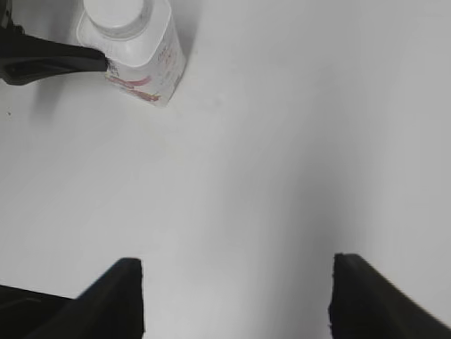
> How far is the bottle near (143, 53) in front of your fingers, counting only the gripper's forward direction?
It's 0.218 m.
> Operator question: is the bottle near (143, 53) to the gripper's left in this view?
Yes
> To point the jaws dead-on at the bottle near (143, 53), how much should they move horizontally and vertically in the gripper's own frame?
It's 0.061 m left and 0.038 m up.
